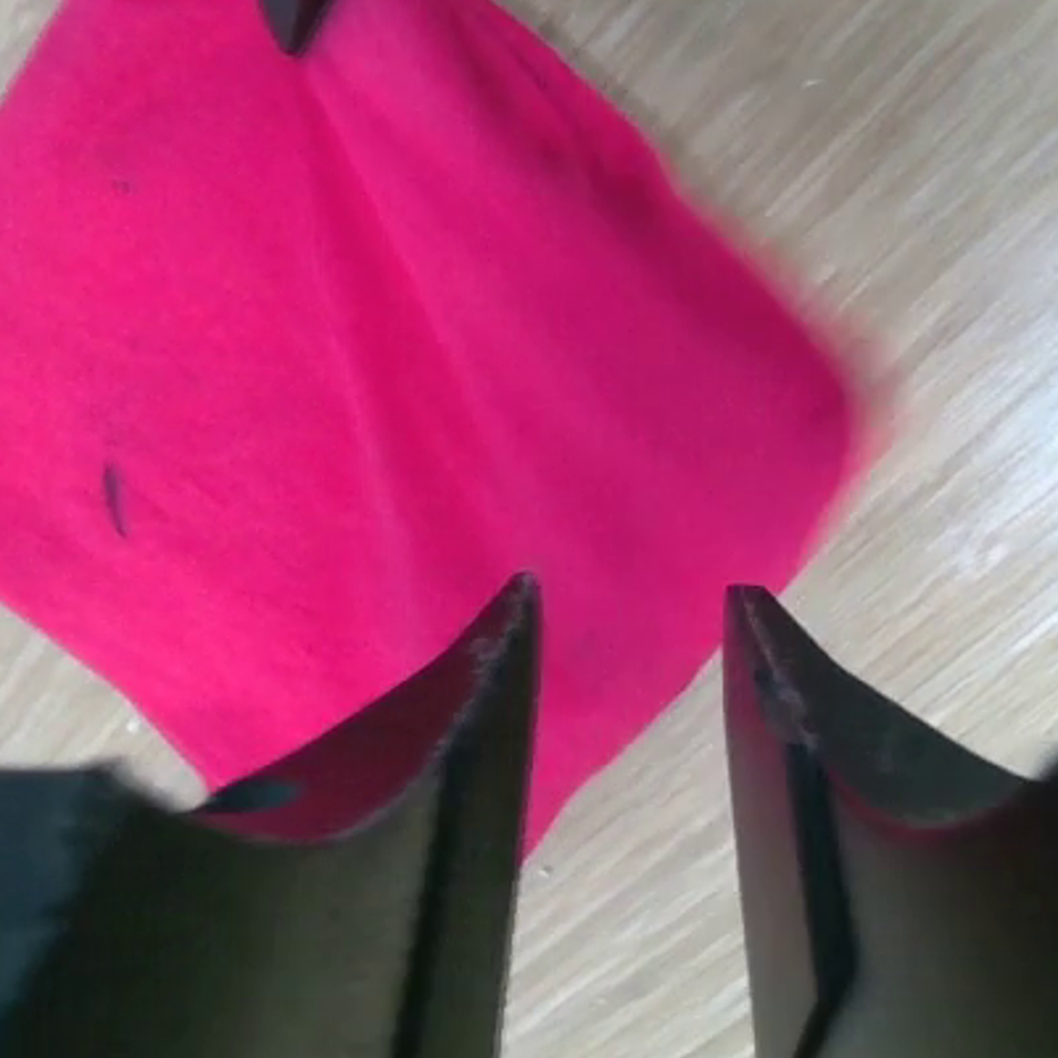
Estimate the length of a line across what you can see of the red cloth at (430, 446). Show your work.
True size ≈ 22.6 cm
Endpoints: (0, 109), (704, 661)
Apparent size = √((704 − 0)² + (661 − 109)²) = 895 px
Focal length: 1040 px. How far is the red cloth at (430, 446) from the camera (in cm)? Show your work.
Distance = focal length × true size / apparent size = 1040 × 22.6 / 895 = 26.3 cm
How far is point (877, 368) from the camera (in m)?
0.24
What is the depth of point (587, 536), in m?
0.24
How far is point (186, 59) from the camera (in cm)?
24.3
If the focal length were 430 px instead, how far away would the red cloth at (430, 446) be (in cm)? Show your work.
Distance = focal length × true size / apparent size = 430 × 22.6 / 895 = 10.9 cm
